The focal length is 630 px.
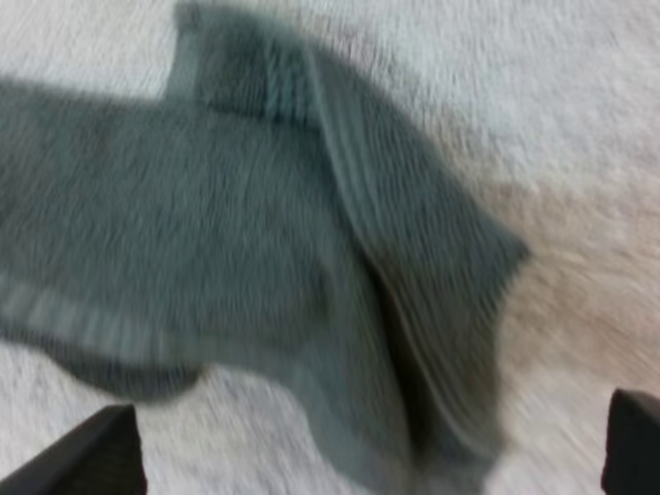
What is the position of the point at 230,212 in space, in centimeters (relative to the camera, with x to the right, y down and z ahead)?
(-2.8, -1.2, 16.7)

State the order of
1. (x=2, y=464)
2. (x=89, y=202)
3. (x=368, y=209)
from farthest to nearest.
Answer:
(x=2, y=464) → (x=89, y=202) → (x=368, y=209)

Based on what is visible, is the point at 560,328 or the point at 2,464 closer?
the point at 560,328

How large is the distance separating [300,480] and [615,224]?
15.0 cm

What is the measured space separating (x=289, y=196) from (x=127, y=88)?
0.121 meters

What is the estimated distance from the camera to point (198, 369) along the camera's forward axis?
205 millimetres

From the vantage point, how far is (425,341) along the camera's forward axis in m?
0.153

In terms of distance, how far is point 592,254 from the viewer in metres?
0.199

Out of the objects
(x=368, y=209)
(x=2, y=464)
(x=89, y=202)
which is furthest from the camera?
(x=2, y=464)

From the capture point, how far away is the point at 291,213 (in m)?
0.160

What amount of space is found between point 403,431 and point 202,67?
150 mm

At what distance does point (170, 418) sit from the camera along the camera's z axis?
0.261m

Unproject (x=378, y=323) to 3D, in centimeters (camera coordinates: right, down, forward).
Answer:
(1.0, 1.6, 15.5)

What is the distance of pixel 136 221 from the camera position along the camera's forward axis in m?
0.177

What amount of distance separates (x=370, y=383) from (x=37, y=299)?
0.109m

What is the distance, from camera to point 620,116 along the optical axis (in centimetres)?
18.9

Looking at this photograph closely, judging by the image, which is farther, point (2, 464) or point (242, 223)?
point (2, 464)

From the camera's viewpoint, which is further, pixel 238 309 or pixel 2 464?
pixel 2 464

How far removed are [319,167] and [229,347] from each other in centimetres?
5.7

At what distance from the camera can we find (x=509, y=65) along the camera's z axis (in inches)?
7.75

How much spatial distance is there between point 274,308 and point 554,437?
11.2 centimetres

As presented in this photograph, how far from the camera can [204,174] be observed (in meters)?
0.168

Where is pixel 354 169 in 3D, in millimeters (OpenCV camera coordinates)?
(4, -21, 149)
